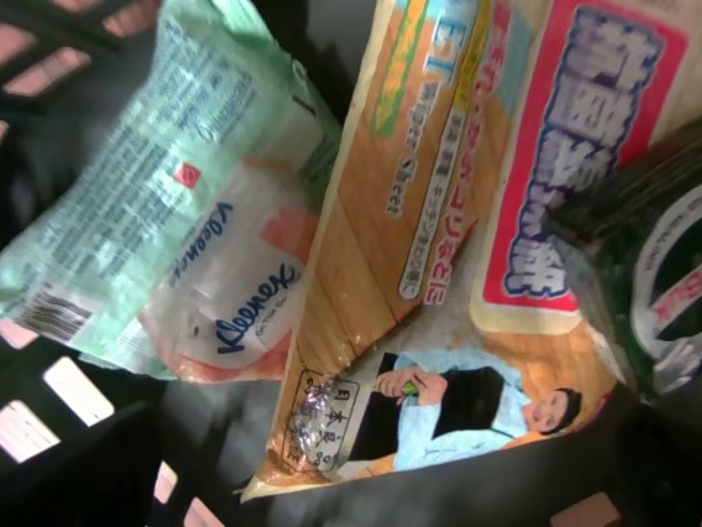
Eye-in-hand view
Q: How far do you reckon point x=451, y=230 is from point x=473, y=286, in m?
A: 0.017
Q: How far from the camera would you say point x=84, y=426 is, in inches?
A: 6.2
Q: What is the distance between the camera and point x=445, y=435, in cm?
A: 13.1
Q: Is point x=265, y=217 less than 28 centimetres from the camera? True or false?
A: True.
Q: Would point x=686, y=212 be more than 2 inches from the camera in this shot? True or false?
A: True.
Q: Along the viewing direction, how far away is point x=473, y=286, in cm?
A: 12.1
